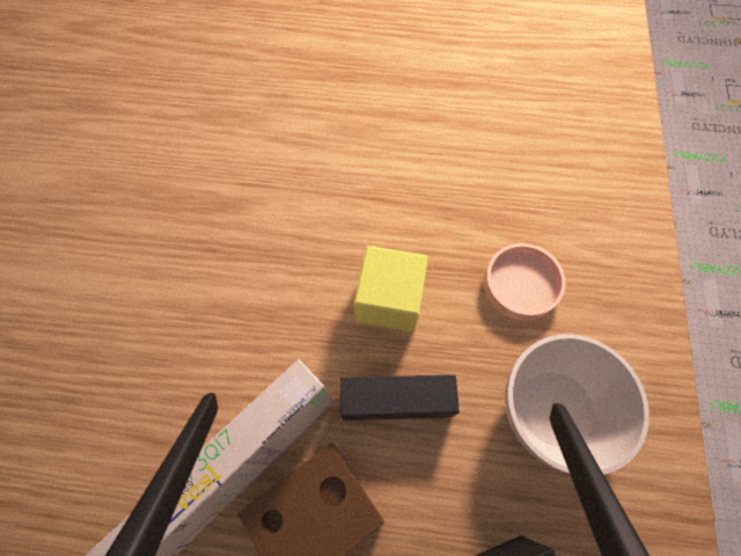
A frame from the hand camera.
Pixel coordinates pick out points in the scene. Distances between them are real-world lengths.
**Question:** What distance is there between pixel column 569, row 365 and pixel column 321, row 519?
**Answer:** 20.1 centimeters.

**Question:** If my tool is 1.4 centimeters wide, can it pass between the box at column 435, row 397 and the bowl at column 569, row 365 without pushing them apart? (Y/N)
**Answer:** Y.

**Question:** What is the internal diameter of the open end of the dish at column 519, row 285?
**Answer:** 5.5 centimeters.

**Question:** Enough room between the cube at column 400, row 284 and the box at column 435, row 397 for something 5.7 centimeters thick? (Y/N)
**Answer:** N.

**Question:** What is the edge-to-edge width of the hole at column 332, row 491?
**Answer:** 1.8 centimeters.

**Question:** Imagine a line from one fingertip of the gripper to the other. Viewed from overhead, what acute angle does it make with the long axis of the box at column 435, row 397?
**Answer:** 3°.

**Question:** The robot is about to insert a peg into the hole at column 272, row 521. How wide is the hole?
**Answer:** 1.4 centimeters.

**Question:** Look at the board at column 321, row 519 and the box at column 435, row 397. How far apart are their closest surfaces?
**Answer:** 1.7 centimeters.

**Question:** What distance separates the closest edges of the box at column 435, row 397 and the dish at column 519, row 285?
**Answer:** 6.9 centimeters.

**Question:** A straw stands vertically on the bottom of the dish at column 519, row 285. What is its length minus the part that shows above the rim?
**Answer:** 1.1 centimeters.

